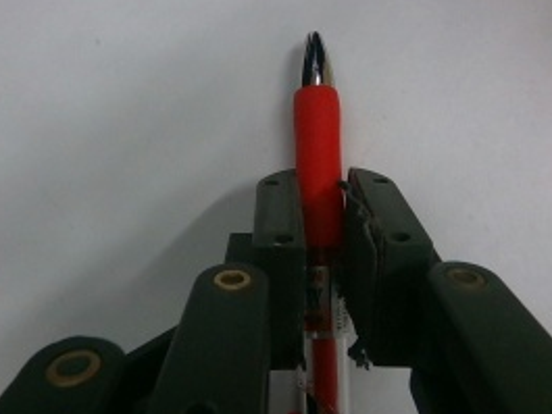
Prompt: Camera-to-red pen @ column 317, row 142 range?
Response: Depth: 9.3cm.

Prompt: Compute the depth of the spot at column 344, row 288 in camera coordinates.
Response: Approximately 8.8cm.

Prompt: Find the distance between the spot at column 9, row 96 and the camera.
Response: Around 12.0cm.

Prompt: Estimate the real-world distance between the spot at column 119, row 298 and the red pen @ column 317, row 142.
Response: Roughly 6.1cm.

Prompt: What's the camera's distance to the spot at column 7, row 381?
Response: The depth is 10.8cm.

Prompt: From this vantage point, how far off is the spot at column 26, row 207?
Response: 11.5cm from the camera.

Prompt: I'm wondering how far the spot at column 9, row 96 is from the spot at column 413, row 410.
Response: About 13.0cm.

